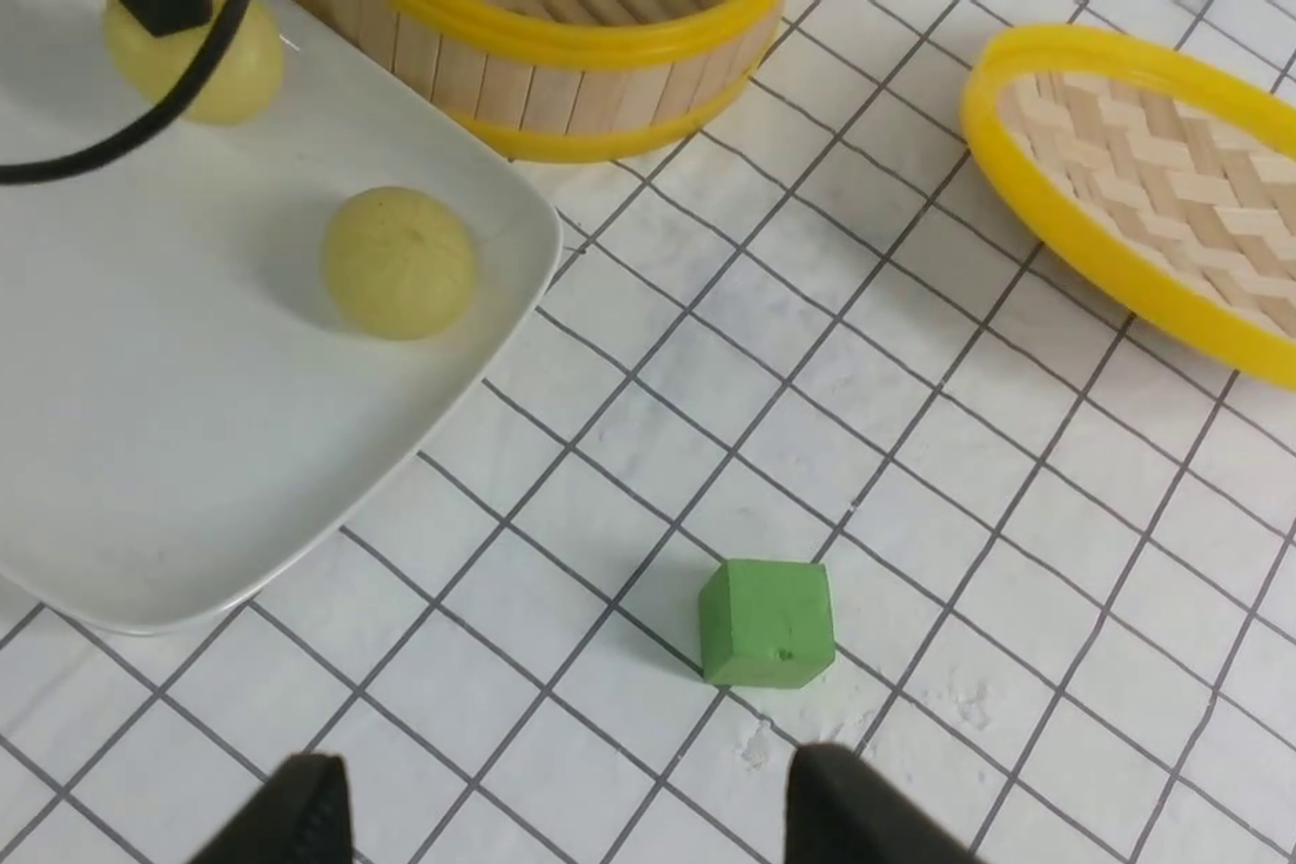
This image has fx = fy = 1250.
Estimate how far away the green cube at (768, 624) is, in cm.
40.7
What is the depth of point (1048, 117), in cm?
52.6
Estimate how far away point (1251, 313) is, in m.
0.512
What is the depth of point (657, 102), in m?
0.494
